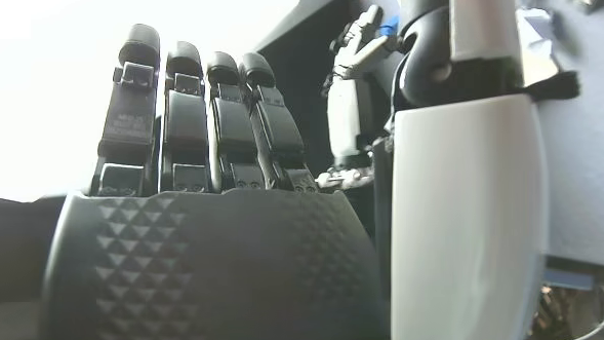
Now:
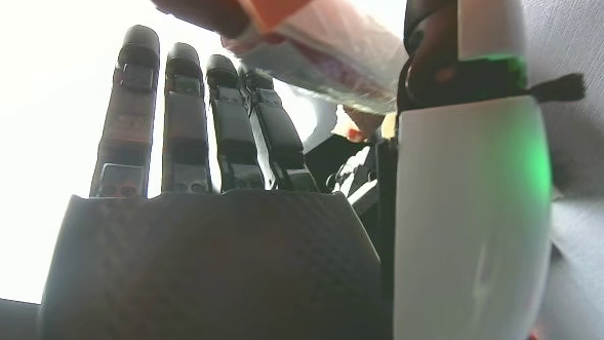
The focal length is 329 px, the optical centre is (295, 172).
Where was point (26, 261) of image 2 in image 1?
out of view
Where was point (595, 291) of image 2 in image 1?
[602, 113]
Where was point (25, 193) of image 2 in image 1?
out of view
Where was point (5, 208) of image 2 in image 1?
out of view
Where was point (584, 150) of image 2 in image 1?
out of view
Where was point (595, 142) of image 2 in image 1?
out of view
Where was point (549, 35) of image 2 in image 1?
out of view
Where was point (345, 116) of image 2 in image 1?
out of view
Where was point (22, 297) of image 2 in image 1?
out of view
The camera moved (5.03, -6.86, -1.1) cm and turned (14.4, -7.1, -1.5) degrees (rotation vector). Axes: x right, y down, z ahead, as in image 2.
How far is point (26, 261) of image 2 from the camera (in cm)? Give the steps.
Same point in image 1: out of view, so can't triangulate
Depth by eye ≈ 55.2 cm
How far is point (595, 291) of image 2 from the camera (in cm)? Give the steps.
Same point in image 1: (602, 113)
Lens distortion: too large to triangulate
Depth by eye ≈ 22.4 cm
